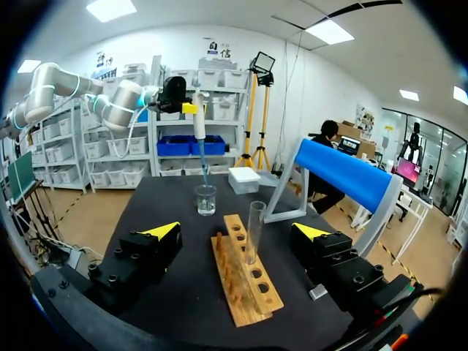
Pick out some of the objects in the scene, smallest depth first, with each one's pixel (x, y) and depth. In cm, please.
- glass beaker: [257, 211], 18.7 cm
- wooden test tube rack: [252, 297], 21.6 cm
- glass beaker: [205, 194], 43.7 cm
- white storage bin: [243, 180], 60.2 cm
- white storage bin: [188, 75], 155.7 cm
- white storage bin: [121, 144], 158.2 cm
- white storage bin: [207, 78], 159.8 cm
- white storage bin: [234, 79], 164.2 cm
- white storage bin: [138, 145], 168.2 cm
- blue storage bin: [172, 145], 170.5 cm
- white storage bin: [225, 110], 175.8 cm
- blue storage bin: [213, 145], 182.0 cm
- white storage bin: [168, 167], 204.4 cm
- white storage bin: [191, 167], 216.3 cm

